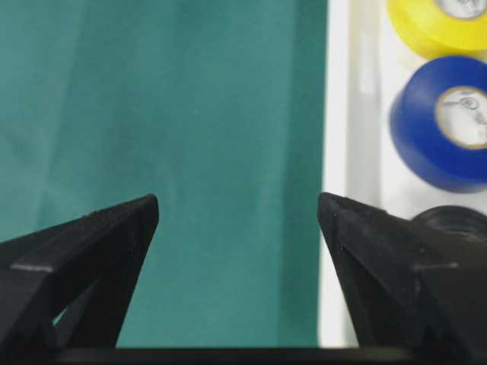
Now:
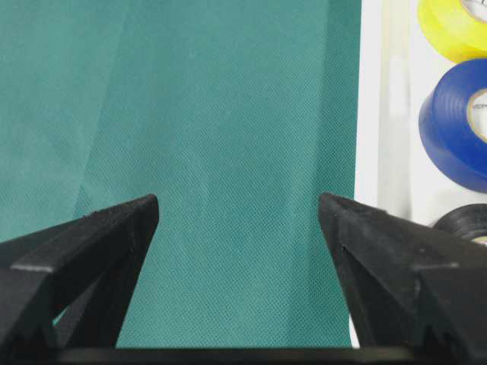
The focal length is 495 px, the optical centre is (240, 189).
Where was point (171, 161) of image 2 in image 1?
[137, 163]
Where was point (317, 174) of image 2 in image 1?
[287, 174]
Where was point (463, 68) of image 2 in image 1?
[433, 66]
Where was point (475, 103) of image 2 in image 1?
[445, 101]
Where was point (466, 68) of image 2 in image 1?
[437, 66]
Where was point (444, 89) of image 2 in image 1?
[414, 88]
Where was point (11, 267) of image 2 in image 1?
on the gripper
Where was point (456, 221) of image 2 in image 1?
[428, 222]
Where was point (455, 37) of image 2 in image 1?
[425, 33]
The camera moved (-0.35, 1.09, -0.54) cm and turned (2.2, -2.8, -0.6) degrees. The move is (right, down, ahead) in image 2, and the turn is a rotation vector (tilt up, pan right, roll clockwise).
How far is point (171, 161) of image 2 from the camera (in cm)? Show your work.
Match in image 1: (137, 163)
Lens distortion: small
Without the rotation = (137, 163) rotated by (-2.2, 2.8, 0.6) degrees = (162, 181)
Disparity in y = 181 - 161 = 20 px
Pixels from centre = 181 - 189 = -8 px
Depth = (focal length × move down - pixels from centre × move ahead) / disparity = (495 × 1.09 - (-8) × (-0.54)) / 20 = (539.55 - 4.32) / 20 = 535.23 / 20 = 26.8 cm
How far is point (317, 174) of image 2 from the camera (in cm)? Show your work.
Match in image 1: (287, 174)
Lens distortion: small
Without the rotation = (287, 174) rotated by (-2.2, 2.8, 0.6) degrees = (312, 194)
Disparity in y = 194 - 174 = 20 px
Pixels from centre = 194 - 189 = 5 px
Depth = (focal length × move down - pixels from centre × move ahead) / disparity = (495 × 1.09 - 5 × (-0.54)) / 20 = (539.55 - (-2.7)) / 20 = 542.25 / 20 = 27.1 cm
